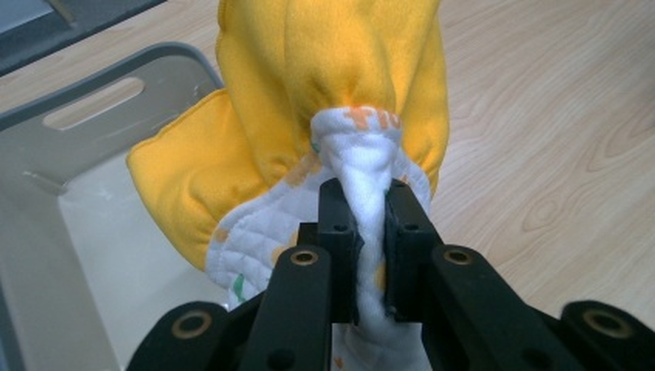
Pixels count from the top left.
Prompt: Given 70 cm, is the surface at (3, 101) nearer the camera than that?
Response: yes

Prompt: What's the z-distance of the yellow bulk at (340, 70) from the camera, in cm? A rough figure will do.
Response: 8 cm

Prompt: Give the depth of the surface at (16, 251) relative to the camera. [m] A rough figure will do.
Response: 0.24 m

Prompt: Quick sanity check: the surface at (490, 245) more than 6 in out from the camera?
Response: yes

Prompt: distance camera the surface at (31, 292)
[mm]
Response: 230 mm

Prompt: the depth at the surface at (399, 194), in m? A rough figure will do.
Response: 0.09 m

